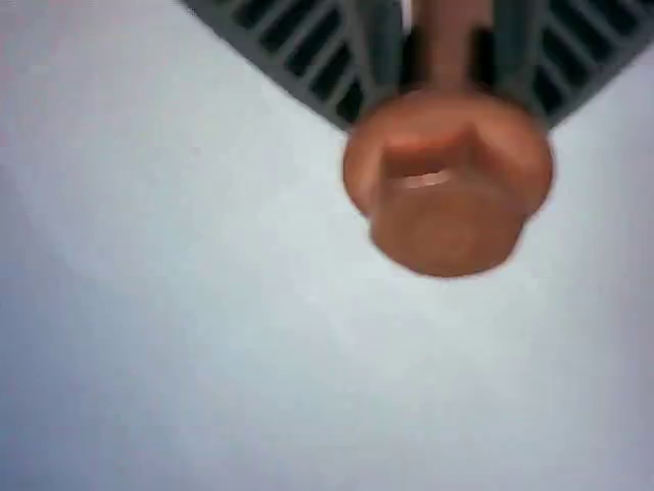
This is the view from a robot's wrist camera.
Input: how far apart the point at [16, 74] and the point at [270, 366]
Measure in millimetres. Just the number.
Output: 159
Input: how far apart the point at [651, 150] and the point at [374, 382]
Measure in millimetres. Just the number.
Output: 151
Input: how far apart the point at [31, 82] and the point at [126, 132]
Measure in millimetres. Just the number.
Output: 37
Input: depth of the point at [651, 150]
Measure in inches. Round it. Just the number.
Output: 7
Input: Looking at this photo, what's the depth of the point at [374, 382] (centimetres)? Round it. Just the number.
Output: 23
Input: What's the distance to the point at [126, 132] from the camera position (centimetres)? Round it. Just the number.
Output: 18
